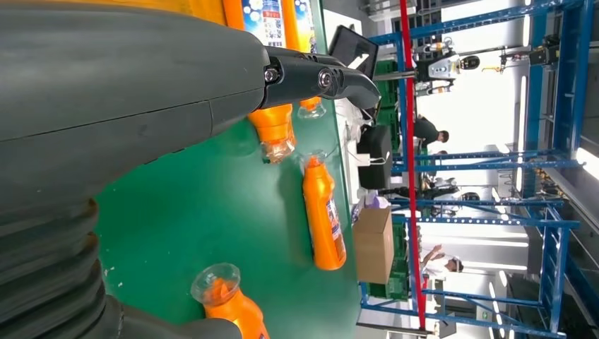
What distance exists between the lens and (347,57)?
942 mm
